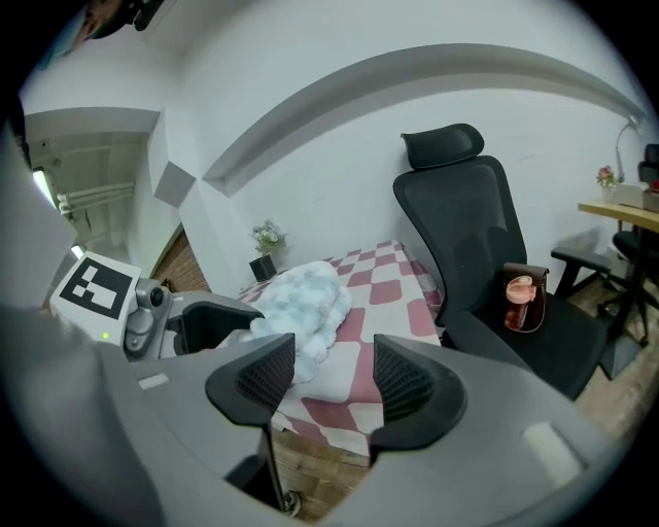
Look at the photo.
nearest pick (the spot at column 380, row 182, the spot at column 320, row 217): spot at column 380, row 182
